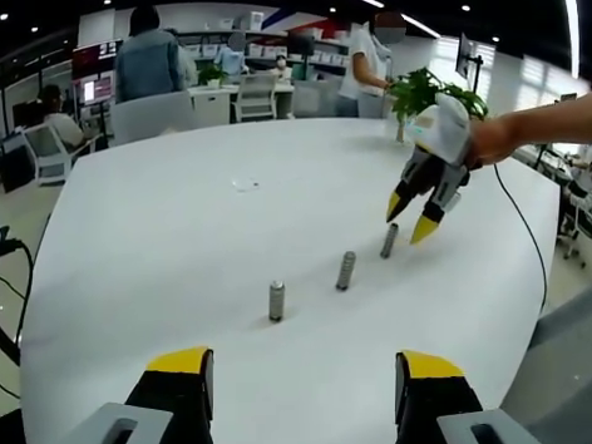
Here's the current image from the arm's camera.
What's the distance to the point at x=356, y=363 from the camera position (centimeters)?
24 cm
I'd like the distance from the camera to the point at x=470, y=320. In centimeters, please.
29 cm
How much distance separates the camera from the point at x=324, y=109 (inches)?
122 in
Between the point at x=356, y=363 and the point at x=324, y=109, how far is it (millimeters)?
3253 mm
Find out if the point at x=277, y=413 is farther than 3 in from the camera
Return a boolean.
true
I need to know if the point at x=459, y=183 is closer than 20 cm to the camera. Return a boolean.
false
